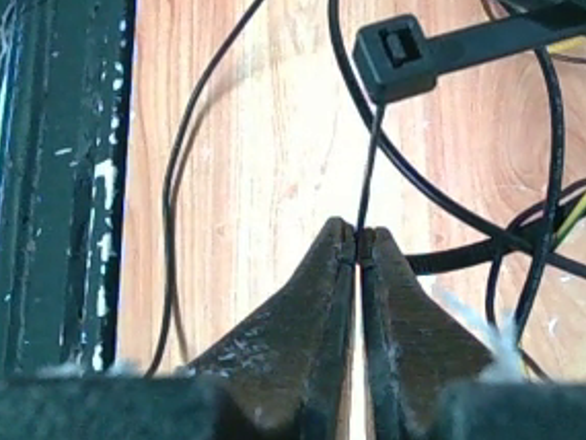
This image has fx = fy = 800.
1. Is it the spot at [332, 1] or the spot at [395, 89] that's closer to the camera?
The spot at [395, 89] is closest.
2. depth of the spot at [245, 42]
The depth is 31.1 cm.
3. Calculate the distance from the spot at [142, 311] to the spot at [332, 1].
13.6 cm
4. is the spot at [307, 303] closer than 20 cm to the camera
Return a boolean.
true
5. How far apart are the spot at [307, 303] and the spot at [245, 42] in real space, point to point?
Close to 22.2 cm.
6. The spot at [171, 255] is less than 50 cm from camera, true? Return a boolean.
true
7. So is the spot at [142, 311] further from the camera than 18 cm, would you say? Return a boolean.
true
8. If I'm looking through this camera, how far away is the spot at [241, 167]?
The camera is 30.1 cm from the spot at [241, 167].
